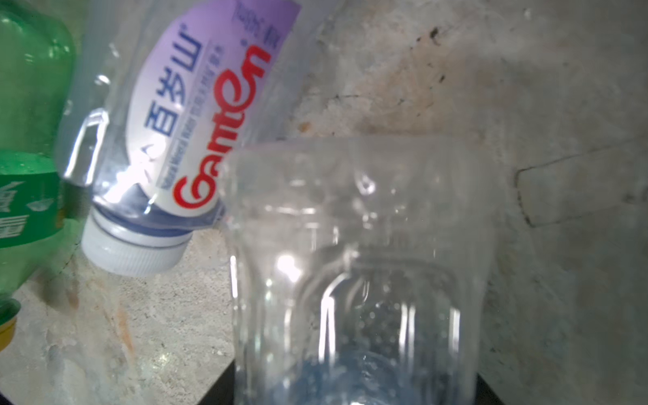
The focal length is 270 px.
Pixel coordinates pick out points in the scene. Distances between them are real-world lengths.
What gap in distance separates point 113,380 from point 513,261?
21.3 centimetres

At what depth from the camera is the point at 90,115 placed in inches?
3.55

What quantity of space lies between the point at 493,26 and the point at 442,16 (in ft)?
0.056

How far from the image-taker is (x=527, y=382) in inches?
3.60

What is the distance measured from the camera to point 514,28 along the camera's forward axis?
83 millimetres

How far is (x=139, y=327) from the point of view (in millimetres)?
157

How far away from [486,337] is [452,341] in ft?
0.056

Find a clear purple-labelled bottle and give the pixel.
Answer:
(182,102)

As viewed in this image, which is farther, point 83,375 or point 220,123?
point 83,375

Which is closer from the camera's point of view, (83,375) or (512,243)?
(512,243)

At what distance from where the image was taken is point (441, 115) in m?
0.093

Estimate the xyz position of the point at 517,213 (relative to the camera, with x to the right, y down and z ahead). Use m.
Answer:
(0.066, 0.003, 0.088)

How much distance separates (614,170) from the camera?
0.077 meters

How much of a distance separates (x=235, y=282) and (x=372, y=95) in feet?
0.319

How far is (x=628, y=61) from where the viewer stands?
7.3cm

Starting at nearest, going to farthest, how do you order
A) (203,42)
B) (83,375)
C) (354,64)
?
(203,42) < (354,64) < (83,375)

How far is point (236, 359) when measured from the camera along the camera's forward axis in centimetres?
8.1

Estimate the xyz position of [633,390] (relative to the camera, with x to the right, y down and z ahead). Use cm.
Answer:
(9.9, 5.6, 8.1)
